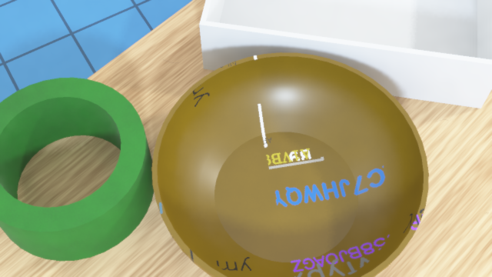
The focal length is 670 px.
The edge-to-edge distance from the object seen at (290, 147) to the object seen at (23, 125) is 0.2 inches.
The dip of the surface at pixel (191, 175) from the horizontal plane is 39 degrees.
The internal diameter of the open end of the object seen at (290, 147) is 6.3 inches.
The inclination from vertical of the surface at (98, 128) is 0 degrees.
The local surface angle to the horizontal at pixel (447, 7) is 0 degrees.
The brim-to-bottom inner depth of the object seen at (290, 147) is 1.7 inches.
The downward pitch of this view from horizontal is 60 degrees.
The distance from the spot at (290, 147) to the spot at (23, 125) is 6.9 inches.
